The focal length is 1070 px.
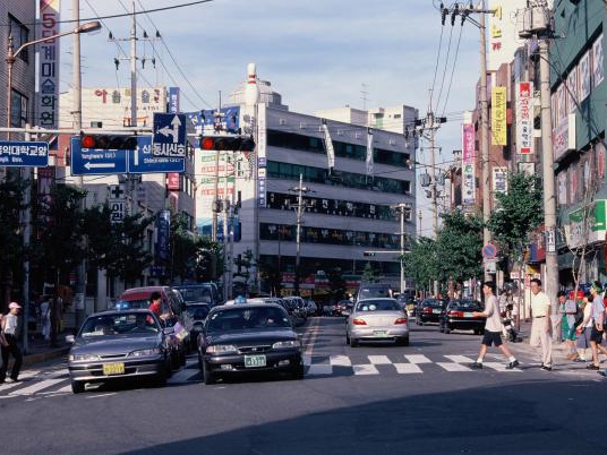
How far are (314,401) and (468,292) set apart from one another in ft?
200

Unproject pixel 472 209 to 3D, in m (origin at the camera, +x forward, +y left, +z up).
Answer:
(71.00, -11.18, 1.16)

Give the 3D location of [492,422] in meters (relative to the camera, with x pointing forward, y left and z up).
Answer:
(12.84, -2.25, -2.33)

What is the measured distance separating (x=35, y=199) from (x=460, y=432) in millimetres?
24766

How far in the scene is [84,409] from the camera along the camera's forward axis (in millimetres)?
16777

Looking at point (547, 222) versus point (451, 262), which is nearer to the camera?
point (547, 222)

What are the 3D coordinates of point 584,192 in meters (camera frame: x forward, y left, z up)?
(41.34, -10.81, 1.33)

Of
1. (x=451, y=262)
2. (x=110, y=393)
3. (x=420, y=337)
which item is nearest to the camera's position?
(x=110, y=393)

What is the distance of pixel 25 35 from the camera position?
45.8 meters

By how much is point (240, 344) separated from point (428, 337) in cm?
2090

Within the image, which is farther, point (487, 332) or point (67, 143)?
point (67, 143)

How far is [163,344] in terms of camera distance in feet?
67.3

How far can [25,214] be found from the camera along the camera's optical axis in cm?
3304

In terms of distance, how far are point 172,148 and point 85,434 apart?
1754 centimetres

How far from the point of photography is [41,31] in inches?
1777

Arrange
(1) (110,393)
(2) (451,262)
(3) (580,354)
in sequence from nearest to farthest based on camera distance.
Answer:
(1) (110,393)
(3) (580,354)
(2) (451,262)

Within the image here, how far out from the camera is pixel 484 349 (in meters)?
21.9

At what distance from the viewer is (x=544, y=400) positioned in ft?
50.3

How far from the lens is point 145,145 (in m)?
36.3

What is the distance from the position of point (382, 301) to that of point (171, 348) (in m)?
11.1

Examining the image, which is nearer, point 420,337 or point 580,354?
point 580,354

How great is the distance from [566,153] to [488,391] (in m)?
28.3

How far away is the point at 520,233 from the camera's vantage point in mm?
42906
